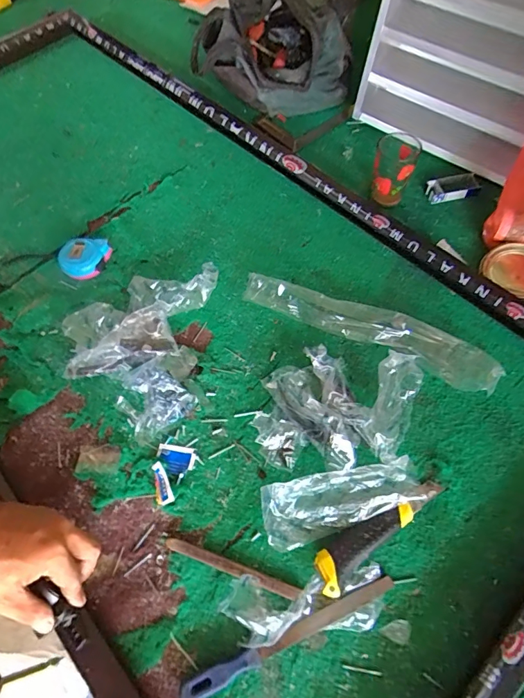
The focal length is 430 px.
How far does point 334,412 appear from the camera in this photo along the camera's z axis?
0.504m

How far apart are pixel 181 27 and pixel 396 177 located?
2.279ft

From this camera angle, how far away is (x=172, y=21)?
99.2 cm

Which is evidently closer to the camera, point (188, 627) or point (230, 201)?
point (188, 627)

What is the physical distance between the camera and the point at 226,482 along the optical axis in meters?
0.510

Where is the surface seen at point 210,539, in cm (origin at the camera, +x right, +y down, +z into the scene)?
(-5.9, 21.6, 48.5)

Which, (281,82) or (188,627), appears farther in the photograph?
(281,82)

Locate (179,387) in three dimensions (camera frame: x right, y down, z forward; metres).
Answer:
(-0.109, 0.051, 0.561)

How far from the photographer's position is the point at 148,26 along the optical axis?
3.335ft

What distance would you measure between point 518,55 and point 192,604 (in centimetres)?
92.8

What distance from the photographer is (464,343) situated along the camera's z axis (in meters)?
0.571

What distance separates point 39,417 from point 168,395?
173 mm

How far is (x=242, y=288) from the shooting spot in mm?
642

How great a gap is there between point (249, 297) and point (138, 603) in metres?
0.398

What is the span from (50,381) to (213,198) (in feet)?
1.289

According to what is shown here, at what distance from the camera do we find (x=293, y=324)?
61.0cm

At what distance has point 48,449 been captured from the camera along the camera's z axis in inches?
21.19

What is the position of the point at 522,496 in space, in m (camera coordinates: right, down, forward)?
(0.298, 0.170, 0.489)

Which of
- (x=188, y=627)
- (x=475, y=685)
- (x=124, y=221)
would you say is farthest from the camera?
(x=124, y=221)

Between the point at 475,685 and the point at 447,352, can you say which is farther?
the point at 447,352

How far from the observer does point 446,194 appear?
702mm

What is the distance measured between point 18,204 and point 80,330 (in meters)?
0.342

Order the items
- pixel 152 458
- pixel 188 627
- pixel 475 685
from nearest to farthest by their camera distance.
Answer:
pixel 475 685
pixel 188 627
pixel 152 458
